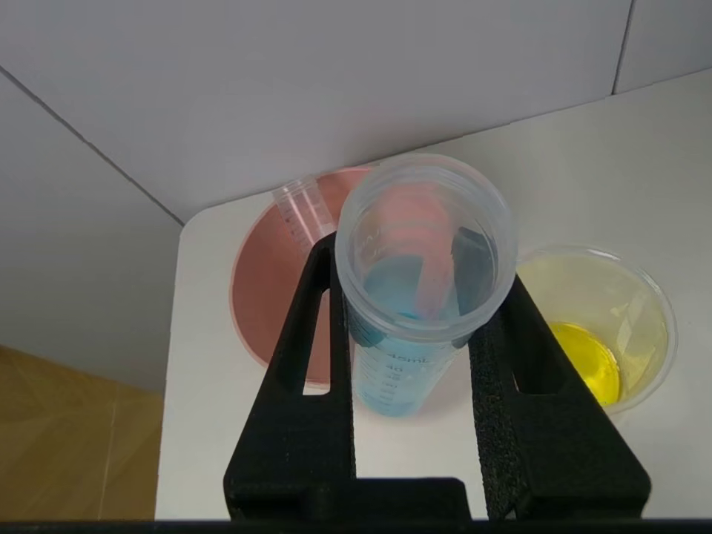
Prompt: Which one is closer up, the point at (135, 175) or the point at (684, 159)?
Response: the point at (684, 159)

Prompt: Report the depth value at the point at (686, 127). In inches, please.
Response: around 13.8 in

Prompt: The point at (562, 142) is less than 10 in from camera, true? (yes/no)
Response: no

